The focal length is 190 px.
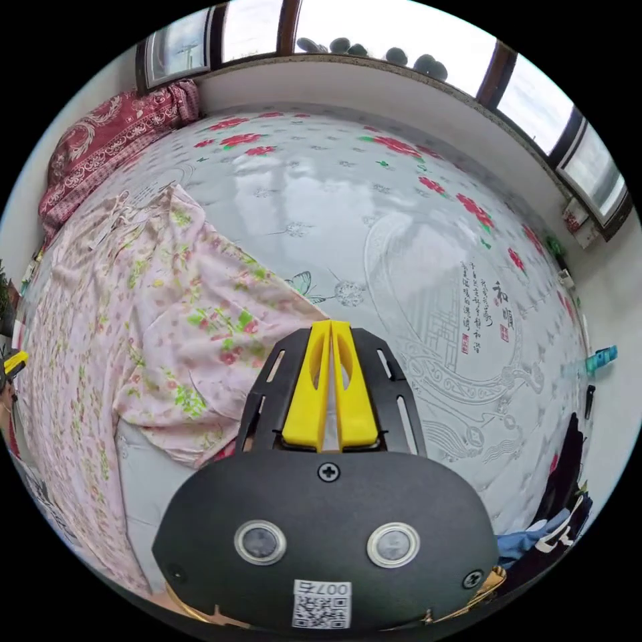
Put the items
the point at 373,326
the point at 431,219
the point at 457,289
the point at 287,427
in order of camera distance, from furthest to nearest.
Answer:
the point at 431,219 > the point at 457,289 > the point at 373,326 > the point at 287,427

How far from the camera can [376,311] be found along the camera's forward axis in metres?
0.202

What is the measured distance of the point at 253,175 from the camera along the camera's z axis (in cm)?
27.3

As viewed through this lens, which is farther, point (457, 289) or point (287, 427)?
point (457, 289)

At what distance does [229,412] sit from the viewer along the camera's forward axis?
0.139m

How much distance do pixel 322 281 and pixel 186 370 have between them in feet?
0.546

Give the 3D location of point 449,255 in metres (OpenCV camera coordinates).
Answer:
(0.210, -0.121, 0.257)

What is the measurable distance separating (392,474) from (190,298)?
22.2 cm

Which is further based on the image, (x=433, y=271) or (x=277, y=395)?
(x=433, y=271)

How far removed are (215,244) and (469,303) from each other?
0.362m

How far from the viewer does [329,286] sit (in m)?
0.204

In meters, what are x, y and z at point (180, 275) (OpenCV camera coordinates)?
(-0.164, -0.060, 0.174)

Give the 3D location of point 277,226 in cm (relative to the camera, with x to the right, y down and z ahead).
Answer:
(-6.2, -13.6, 22.6)

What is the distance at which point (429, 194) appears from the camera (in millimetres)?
321

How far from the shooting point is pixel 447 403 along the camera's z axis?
18.0 centimetres

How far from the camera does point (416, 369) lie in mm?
188

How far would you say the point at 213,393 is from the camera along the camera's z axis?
0.142m

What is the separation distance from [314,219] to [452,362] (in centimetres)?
26.4

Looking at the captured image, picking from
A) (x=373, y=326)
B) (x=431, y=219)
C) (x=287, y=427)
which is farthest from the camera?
(x=431, y=219)

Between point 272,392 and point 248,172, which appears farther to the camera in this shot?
point 248,172

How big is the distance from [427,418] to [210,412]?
21.5 cm

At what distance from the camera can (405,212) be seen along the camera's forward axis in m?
0.276

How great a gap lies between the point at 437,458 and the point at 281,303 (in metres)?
0.242
